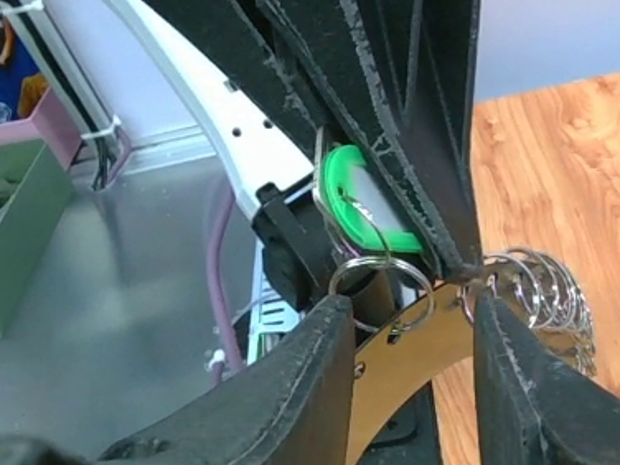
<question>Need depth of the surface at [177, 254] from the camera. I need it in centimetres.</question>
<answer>63.8 centimetres</answer>
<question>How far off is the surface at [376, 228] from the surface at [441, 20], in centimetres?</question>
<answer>5.8 centimetres</answer>
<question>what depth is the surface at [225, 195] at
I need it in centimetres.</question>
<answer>67.8 centimetres</answer>
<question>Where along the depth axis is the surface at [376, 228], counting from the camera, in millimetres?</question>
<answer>153 millimetres</answer>
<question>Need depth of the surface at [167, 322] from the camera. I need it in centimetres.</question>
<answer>58.2 centimetres</answer>
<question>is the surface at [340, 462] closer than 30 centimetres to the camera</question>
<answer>Yes</answer>
